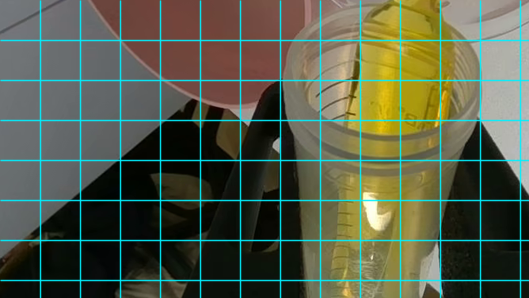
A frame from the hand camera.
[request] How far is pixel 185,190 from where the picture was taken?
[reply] I'd say 101.3 cm.
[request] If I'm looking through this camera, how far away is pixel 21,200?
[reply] Around 62.1 cm.
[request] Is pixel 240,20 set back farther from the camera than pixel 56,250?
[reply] no
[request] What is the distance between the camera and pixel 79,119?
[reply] The camera is 59.4 cm from pixel 79,119.
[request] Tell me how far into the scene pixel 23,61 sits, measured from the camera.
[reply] About 43.4 cm.
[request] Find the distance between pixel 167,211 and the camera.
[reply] Depth: 97.1 cm.
